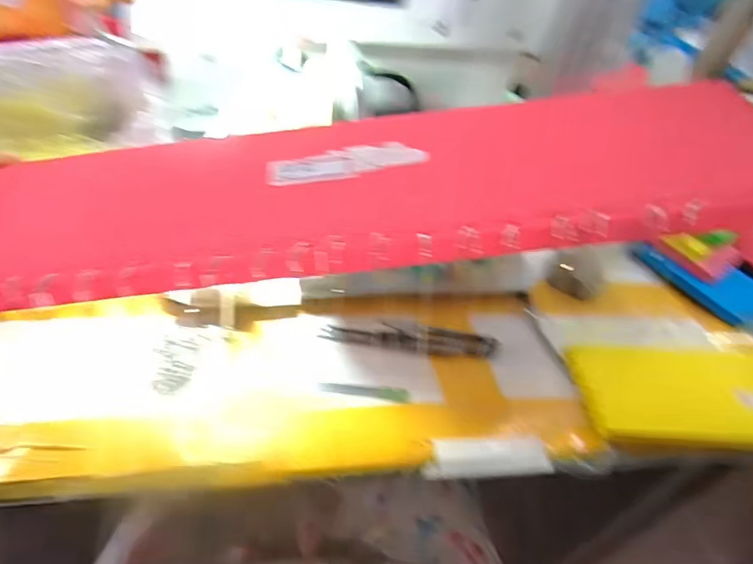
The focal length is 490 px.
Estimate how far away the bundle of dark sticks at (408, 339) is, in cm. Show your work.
Edges: (323, 326), (497, 350)
Actual size ≈ 15.0 cm
Size in pixels = √((497 - 323)² + (350 - 326)²) = 176 px
Depth = focal length × actual size / size in pixels = 490 × 15.0 / 176 = 41.8 cm
